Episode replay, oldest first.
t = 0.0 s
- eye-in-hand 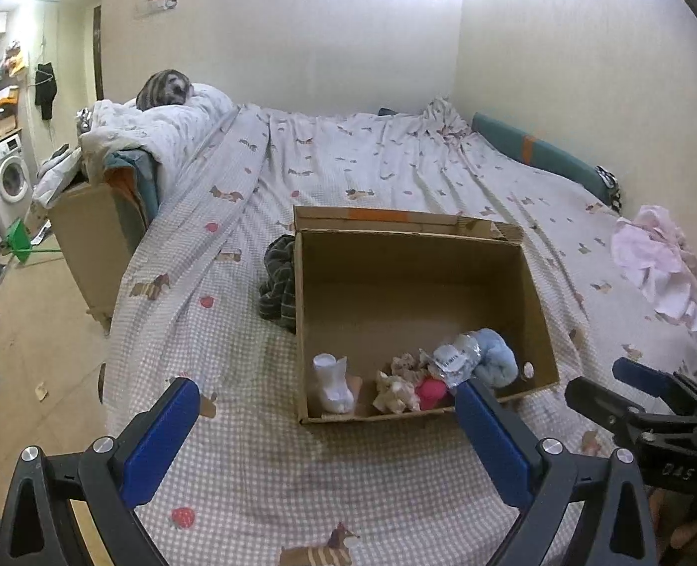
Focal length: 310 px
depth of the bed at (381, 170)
roughly 36.7 inches

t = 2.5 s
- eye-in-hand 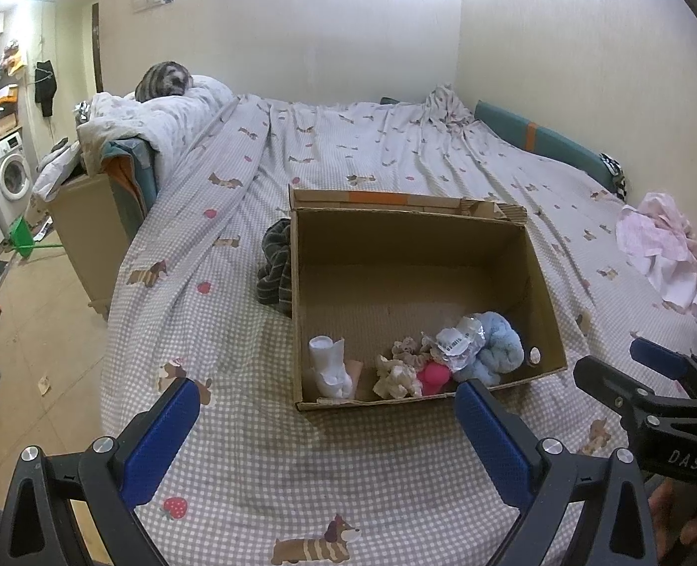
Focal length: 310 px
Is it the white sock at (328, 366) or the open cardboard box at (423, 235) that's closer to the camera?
the white sock

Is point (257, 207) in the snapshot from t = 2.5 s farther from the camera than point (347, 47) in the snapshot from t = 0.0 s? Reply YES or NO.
NO

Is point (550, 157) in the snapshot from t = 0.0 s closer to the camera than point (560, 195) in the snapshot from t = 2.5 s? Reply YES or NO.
NO

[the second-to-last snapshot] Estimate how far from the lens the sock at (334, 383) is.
roughly 11.2 inches

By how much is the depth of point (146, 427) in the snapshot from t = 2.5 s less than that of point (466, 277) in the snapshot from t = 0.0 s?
13.9 inches

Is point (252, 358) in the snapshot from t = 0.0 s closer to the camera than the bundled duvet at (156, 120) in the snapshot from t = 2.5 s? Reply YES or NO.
YES

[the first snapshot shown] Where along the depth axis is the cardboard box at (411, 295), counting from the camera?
roughly 16.2 inches

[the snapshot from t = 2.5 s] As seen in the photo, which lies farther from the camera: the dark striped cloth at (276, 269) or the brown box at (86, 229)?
the brown box

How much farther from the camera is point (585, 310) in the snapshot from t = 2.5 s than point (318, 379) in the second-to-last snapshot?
4.1 inches

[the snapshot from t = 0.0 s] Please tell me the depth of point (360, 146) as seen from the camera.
roughly 43.3 inches

